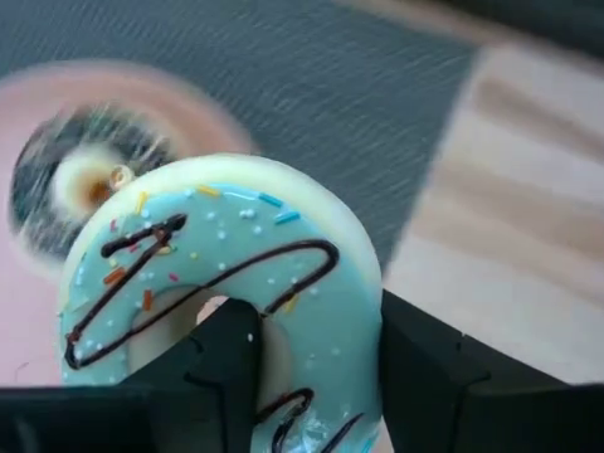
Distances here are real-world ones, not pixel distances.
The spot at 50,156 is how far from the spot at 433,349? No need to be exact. about 0.17 m
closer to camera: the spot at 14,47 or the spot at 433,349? the spot at 433,349
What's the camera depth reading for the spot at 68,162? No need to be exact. about 0.17 m
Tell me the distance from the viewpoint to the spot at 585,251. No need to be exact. about 0.19 m
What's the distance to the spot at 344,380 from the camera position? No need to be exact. about 0.09 m
